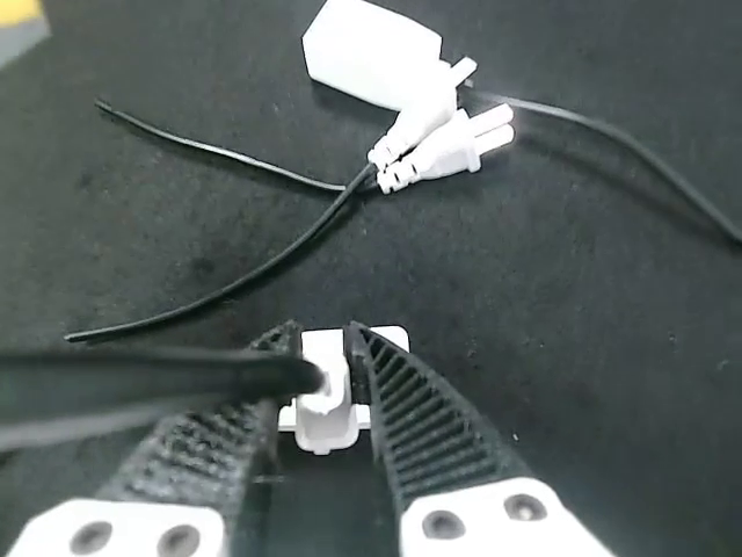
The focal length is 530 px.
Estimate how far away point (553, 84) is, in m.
0.21
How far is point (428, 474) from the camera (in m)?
0.09
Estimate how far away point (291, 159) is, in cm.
21.1
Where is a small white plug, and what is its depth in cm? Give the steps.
Position in the image: (455, 147)
Edges: (413, 183), (509, 108)
Span in pixels = √((509 − 413)² + (183 − 108)²) = 122 px
True span ≈ 4.3 cm
Depth = focal length × true span / span in pixels = 530 × 4.3 / 122 = 18.7 cm
